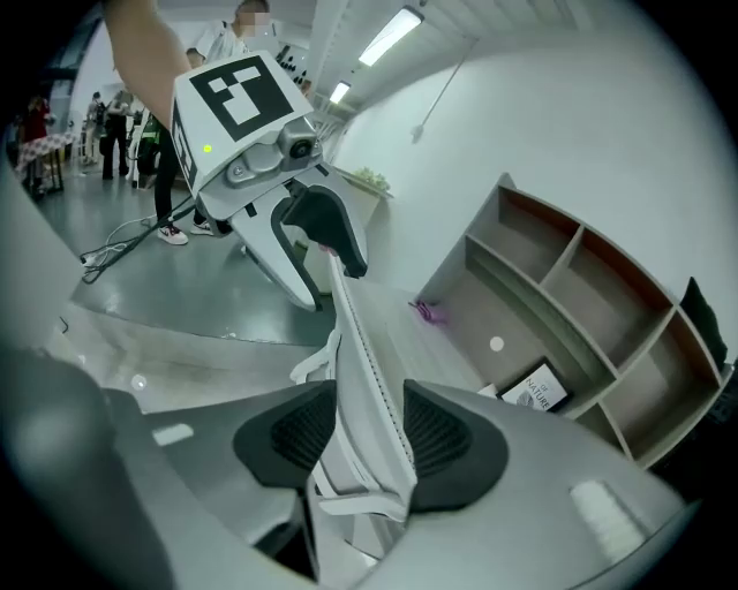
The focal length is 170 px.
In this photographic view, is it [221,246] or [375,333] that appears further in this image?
[221,246]

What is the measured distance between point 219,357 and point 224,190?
96.6cm

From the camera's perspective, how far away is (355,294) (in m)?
0.567

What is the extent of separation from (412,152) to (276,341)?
1.549 m

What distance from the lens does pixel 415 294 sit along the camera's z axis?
2.592ft

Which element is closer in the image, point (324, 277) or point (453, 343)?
point (453, 343)

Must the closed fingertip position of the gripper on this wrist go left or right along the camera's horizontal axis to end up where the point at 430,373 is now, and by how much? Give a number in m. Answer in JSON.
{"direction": "right", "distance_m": 0.180}

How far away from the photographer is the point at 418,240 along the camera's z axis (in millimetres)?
936

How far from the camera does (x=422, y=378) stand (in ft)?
1.354

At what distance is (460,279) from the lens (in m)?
0.684

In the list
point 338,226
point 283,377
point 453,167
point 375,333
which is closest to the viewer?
point 338,226

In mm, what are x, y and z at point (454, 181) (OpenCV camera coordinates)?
(449, -587, 752)

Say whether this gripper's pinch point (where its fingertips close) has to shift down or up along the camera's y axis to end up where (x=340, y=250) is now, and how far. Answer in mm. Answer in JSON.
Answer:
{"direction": "up", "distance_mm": 96}

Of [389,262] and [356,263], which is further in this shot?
[389,262]

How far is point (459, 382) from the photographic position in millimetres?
463

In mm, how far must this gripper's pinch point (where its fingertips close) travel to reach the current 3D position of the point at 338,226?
127

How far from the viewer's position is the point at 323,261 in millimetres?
1070

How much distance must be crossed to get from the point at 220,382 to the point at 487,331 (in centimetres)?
126.1

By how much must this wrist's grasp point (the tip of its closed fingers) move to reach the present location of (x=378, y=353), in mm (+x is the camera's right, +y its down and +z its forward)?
(34, 90, 310)

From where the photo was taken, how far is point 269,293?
976mm

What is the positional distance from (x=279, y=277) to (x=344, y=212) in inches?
3.14

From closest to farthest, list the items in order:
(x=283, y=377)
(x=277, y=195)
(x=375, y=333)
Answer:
(x=277, y=195) < (x=375, y=333) < (x=283, y=377)

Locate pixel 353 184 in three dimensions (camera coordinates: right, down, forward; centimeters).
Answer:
(-7.3, -56.2, 80.1)

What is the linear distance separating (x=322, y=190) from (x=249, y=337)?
829 millimetres

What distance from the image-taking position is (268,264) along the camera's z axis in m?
0.109

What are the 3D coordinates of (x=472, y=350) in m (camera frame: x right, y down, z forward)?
(0.398, 0.213, 0.592)

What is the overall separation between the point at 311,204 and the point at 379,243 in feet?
3.802
